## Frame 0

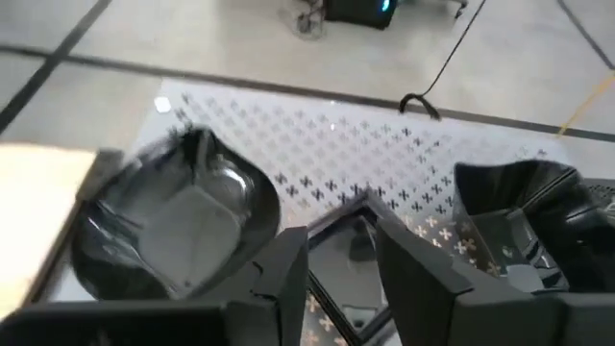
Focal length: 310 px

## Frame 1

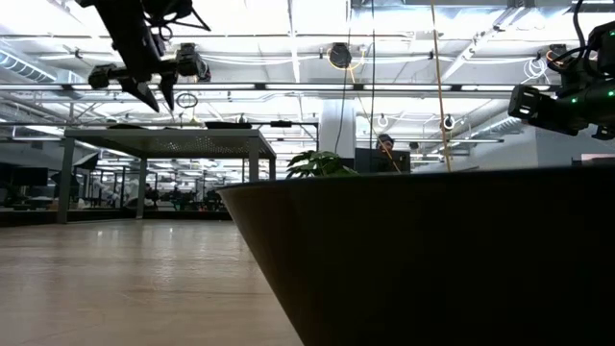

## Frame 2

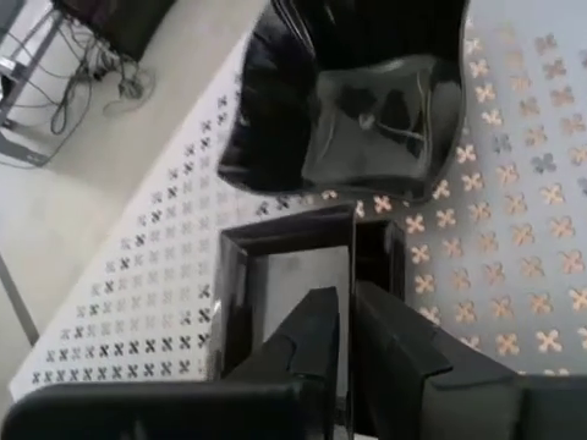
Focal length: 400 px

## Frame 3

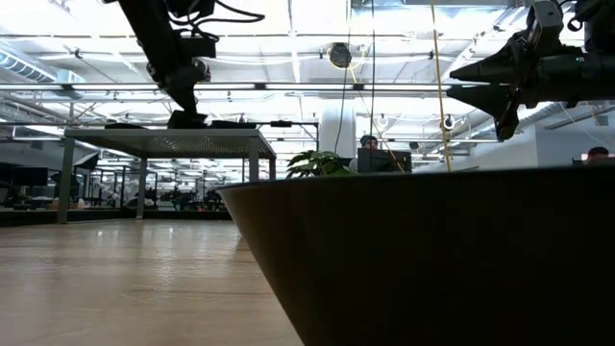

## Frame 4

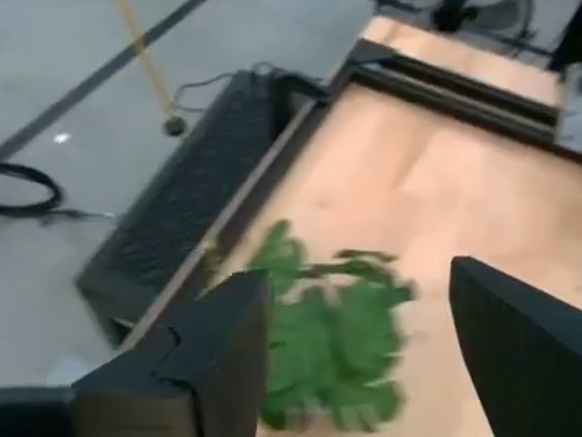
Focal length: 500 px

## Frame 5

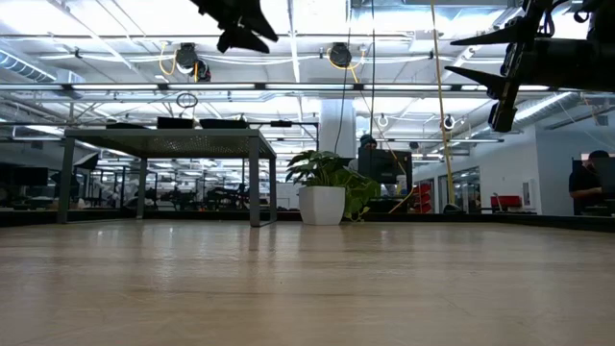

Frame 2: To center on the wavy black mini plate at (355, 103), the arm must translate right.
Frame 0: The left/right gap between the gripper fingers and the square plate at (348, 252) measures ten millimetres right.
